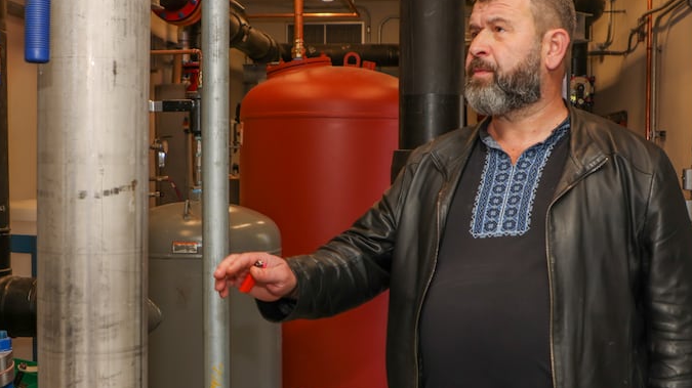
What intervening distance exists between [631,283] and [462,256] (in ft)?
0.99

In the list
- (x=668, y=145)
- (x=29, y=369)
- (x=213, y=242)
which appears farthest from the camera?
(x=668, y=145)

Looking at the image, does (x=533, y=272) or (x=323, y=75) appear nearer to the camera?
(x=533, y=272)

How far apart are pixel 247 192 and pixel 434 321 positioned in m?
2.60

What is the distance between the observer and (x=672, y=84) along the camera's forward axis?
4.83 m

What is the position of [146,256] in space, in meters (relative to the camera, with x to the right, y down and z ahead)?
(-0.34, 0.11, 1.40)

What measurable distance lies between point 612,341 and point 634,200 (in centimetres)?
25

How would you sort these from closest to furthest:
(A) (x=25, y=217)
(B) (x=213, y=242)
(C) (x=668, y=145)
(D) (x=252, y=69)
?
(B) (x=213, y=242)
(A) (x=25, y=217)
(C) (x=668, y=145)
(D) (x=252, y=69)

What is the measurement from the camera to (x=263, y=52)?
25.2 feet

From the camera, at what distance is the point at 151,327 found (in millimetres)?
2204

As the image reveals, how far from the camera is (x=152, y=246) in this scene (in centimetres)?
268

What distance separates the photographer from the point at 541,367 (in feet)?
4.73

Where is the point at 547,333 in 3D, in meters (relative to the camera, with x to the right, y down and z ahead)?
(0.35, 0.24, 1.44)

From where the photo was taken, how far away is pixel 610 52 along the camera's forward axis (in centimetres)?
623

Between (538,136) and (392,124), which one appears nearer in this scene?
(538,136)

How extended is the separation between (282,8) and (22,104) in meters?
4.99

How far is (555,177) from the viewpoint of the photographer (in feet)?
5.01

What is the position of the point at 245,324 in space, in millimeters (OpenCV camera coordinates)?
(-352, 454, 2889)

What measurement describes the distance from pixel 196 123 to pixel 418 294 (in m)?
0.53

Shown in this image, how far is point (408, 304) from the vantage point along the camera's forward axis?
1574mm

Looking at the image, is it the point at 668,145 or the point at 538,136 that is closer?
the point at 538,136

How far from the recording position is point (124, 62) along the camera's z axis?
4.21 feet

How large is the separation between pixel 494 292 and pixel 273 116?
2.46 metres
